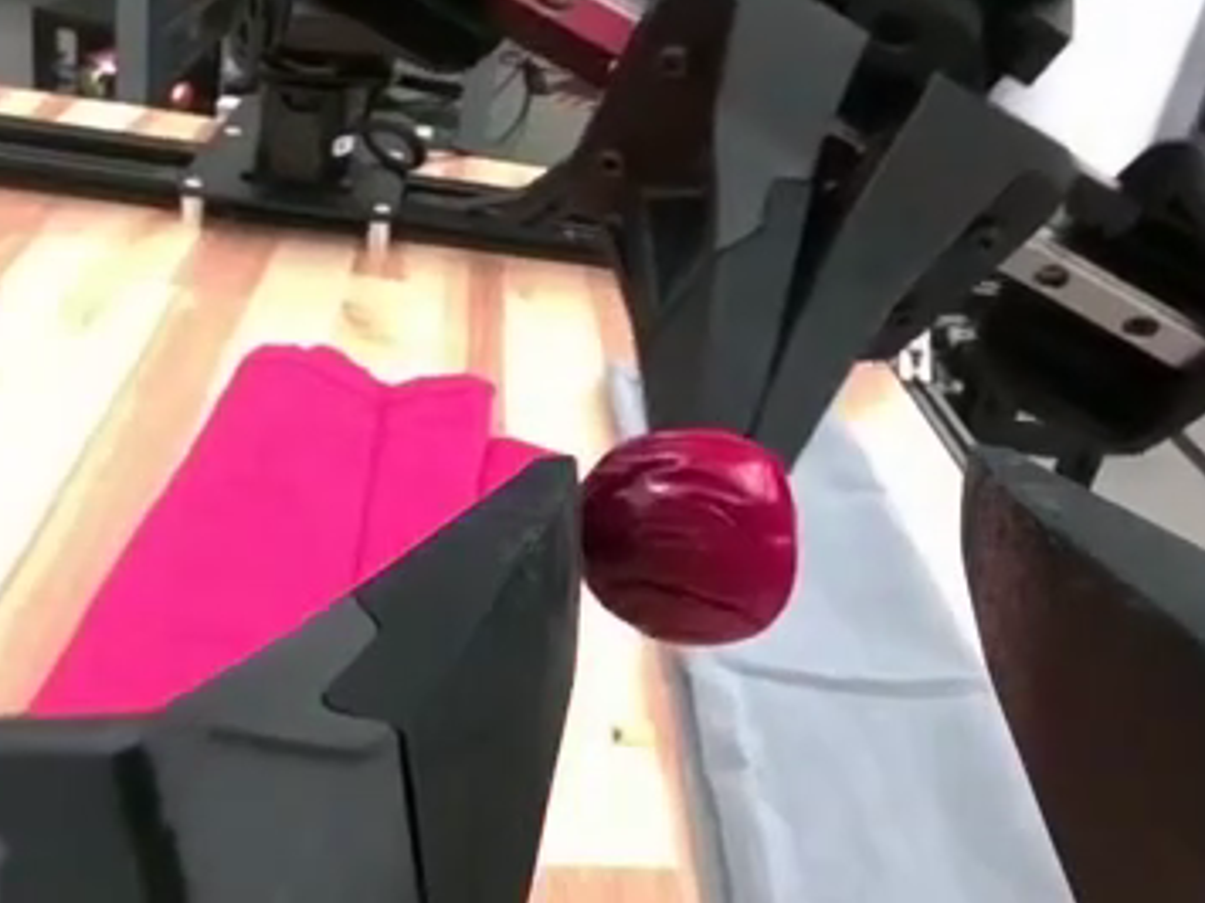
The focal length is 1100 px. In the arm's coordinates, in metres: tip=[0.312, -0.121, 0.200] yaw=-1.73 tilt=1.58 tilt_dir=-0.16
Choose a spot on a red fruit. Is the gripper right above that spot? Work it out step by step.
Red fruit: pixel (683, 534)
Going straight down, the gripper lands at: (765, 511)
Error right in the image: about -0.008 m
Error up in the image: about 0.000 m
Image right, in the arm's axes = (cos(yaw), sin(yaw)) = (cos(-1.73), sin(-1.73)) = (-0.159, -0.987)
Image up, in the arm's axes = (-sin(yaw), cos(yaw)) = (0.987, -0.159)
Move = error right * image right + error up * image up = -0.008 * (-0.159, -0.987) + 0.000 * (0.987, -0.159) = (0.001, 0.008) m
Target = tip + move = (0.312, -0.121) + (0.001, 0.008) = (0.313, -0.113) m
Length of the move = sqrt(0.001^2 + 0.008^2) = 0.008 m
Lined up (within 0.02 m)? 0.008 < 0.02, so yes
